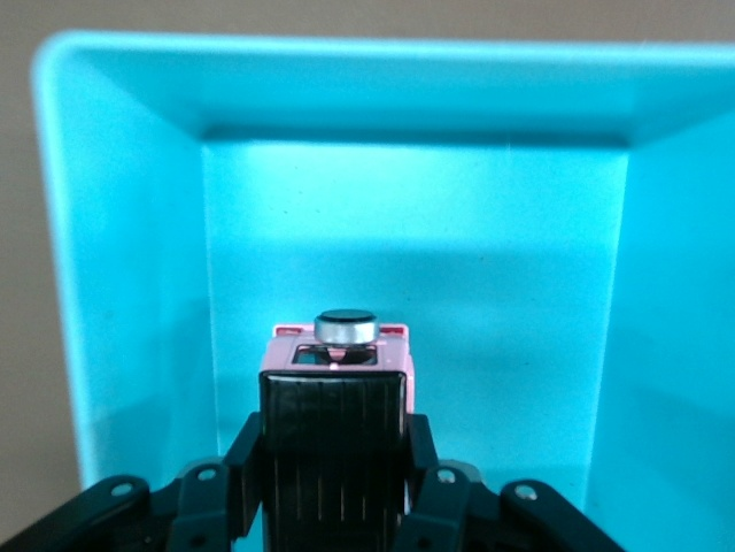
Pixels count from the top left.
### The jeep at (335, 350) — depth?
5.7 inches.

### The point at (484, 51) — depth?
4.8 inches.

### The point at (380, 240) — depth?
9.2 inches.

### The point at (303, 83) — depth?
5.9 inches.

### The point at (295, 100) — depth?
6.8 inches.

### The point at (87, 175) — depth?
5.6 inches.

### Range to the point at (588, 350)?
9.7 inches.

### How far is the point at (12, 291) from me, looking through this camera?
9.3 inches.

